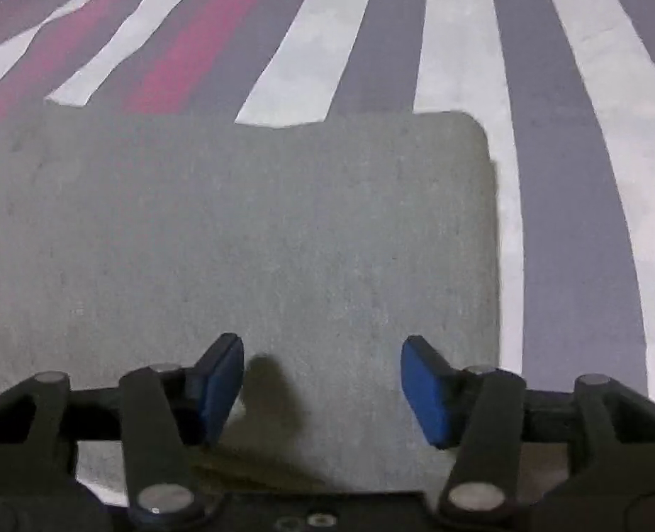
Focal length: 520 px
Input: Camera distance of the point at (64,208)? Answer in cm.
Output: 26.3
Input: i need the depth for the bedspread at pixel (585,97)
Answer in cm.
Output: 26.2
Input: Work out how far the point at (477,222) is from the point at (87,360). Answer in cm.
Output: 17.3
